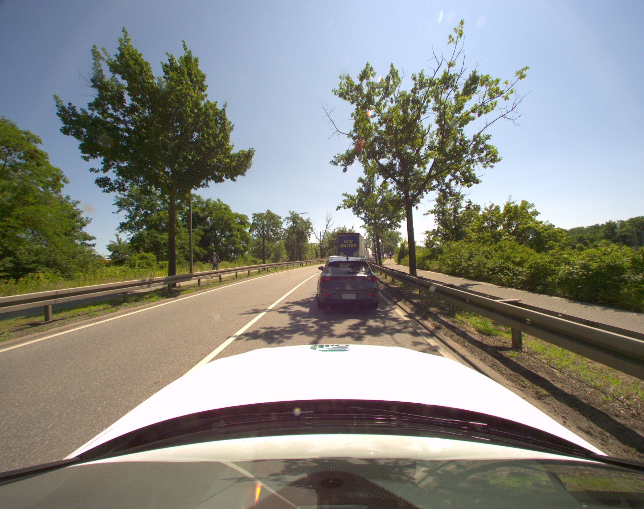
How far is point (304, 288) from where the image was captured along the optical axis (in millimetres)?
10635

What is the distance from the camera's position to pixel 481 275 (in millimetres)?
10512

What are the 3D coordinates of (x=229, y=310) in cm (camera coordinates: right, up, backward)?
(-267, -156, -666)

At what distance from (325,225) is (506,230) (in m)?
35.4

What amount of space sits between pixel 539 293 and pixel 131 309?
11799 mm

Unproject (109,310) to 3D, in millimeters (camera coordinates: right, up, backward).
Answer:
(-5867, -1539, -6514)

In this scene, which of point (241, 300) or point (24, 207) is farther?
point (24, 207)

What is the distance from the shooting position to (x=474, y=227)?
14.1 m

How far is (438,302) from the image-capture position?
6.76 meters

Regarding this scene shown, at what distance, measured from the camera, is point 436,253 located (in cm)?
1791

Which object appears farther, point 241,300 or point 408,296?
point 241,300

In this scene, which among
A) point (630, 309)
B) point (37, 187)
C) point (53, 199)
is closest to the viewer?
point (630, 309)

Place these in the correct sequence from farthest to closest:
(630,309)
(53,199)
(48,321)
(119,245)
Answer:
1. (119,245)
2. (53,199)
3. (48,321)
4. (630,309)

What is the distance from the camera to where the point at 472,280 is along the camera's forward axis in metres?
10.6

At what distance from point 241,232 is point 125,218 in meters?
14.7

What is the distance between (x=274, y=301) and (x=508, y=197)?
47.2ft

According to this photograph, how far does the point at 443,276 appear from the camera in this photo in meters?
12.6

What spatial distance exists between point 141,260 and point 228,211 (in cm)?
2004

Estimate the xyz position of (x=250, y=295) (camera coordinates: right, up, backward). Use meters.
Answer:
(-2.85, -1.58, -9.06)

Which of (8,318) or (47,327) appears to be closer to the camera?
(47,327)

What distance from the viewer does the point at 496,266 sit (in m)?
9.50

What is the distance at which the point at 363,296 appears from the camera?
603 centimetres

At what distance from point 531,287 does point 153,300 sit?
1231 cm
